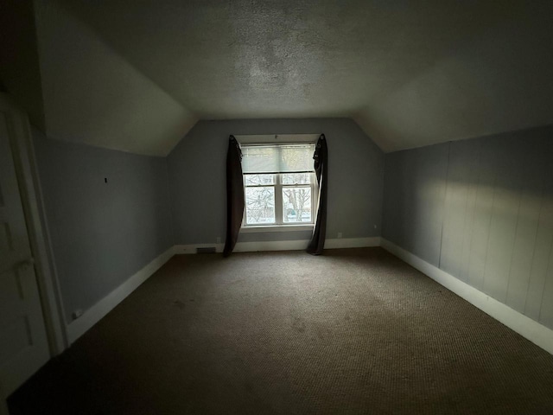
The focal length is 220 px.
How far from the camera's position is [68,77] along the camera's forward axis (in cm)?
144

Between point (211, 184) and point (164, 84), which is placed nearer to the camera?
point (164, 84)

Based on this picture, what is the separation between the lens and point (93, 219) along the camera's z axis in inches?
84.1

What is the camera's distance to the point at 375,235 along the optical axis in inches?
159

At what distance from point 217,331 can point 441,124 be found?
3036 mm

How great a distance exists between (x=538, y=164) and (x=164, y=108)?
354 cm

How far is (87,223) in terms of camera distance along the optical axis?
6.76 ft

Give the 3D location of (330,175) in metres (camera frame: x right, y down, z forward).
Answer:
(0.93, -0.56, 3.81)

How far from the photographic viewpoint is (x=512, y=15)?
119cm

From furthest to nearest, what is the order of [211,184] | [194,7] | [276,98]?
[211,184] → [276,98] → [194,7]

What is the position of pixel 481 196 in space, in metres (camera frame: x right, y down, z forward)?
(2.03, -0.11, 2.19)

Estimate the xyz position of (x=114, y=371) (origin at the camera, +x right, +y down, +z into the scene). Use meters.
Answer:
(-1.16, 1.17, 1.58)

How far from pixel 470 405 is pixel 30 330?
9.55ft

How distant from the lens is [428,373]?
4.96ft

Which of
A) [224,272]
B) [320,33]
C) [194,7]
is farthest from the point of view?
[224,272]

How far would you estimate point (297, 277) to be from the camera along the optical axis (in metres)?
2.97

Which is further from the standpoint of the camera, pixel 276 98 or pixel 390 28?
pixel 276 98

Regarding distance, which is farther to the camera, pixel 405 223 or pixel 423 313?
pixel 405 223

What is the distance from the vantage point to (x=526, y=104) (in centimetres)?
158

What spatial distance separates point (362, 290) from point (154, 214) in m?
3.01

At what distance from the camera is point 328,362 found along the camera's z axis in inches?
63.7

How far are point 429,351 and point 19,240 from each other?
3066 millimetres

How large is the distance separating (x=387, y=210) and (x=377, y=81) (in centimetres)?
224
